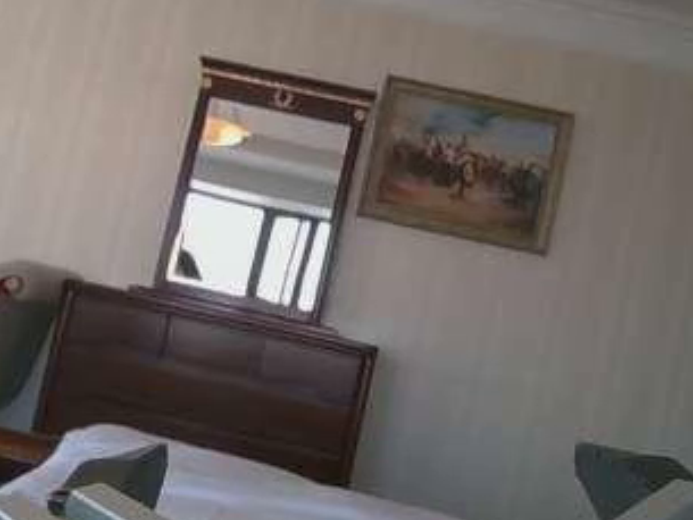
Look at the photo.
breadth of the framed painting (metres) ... 0.79
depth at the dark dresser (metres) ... 3.21
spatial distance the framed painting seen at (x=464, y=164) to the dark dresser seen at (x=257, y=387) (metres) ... 1.30
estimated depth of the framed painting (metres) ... 3.74
